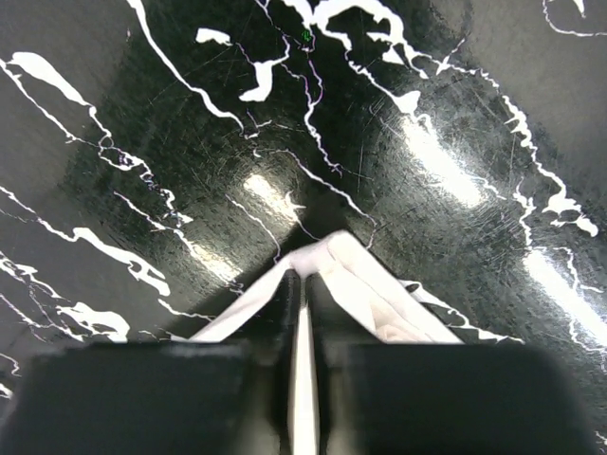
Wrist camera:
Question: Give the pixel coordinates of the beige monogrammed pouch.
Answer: beige monogrammed pouch not visible

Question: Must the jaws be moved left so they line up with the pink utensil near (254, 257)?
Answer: can't see any pink utensil

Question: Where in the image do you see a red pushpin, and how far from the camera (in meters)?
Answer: red pushpin not visible

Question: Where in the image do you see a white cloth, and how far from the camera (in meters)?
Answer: (378, 294), 0.166 m

